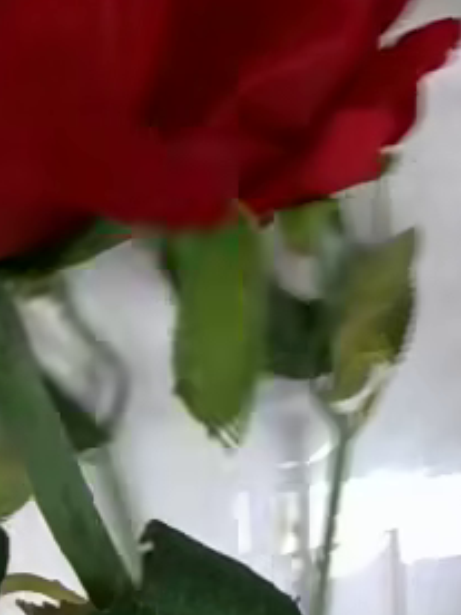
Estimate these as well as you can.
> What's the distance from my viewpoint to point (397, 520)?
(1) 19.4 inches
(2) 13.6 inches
2
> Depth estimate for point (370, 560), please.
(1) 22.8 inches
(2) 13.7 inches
2
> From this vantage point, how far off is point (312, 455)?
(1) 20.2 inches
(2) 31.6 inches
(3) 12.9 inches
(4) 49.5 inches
3
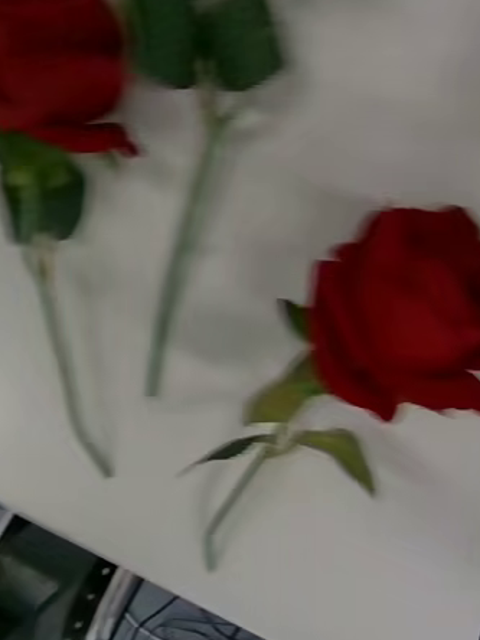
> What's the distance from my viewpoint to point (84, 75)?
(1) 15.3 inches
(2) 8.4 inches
2
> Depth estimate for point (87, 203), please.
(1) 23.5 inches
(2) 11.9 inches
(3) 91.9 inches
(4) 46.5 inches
2
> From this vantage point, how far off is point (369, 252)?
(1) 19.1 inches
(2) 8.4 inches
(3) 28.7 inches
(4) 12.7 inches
2
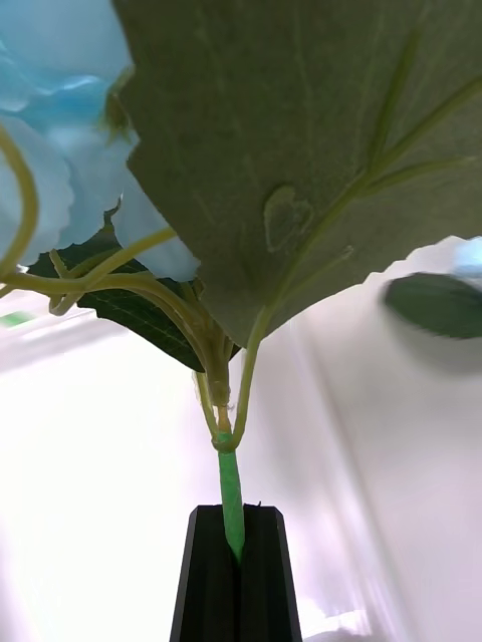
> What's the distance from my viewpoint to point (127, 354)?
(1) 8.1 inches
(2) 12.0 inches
2
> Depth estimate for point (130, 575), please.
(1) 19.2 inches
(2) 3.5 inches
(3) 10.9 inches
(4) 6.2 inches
3
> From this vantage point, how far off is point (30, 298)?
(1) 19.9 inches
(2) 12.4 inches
2
